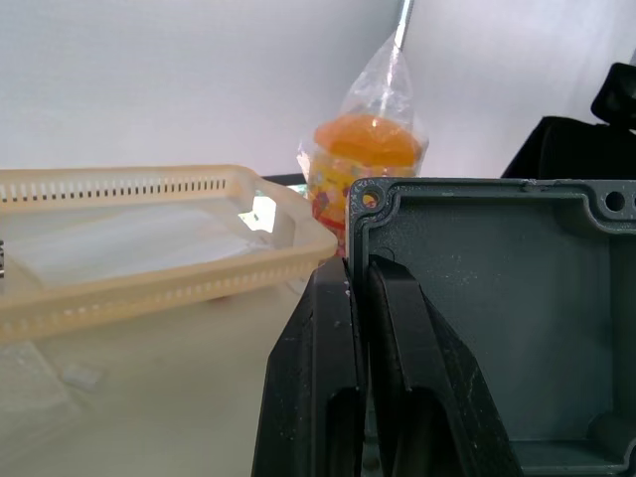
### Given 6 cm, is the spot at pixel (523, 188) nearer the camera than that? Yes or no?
no

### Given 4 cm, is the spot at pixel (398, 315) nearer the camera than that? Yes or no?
no

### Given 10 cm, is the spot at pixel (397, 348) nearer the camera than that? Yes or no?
yes

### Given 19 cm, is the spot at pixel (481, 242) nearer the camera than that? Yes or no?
yes

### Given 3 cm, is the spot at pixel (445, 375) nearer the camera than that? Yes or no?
no

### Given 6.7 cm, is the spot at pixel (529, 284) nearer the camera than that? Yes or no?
no

